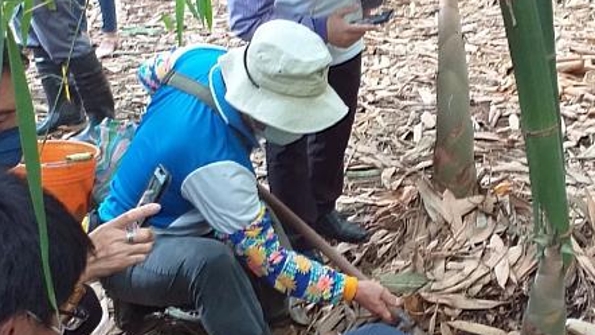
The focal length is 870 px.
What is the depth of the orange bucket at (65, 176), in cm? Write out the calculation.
Edges: (80, 141), (80, 222)
Real size ≈ 19.1 cm
Size in pixels = 222 - 141 = 81 px
Distance from the camera = focal length · real size / size in pixels = 870 · 19.1 / 81 = 205.1 cm
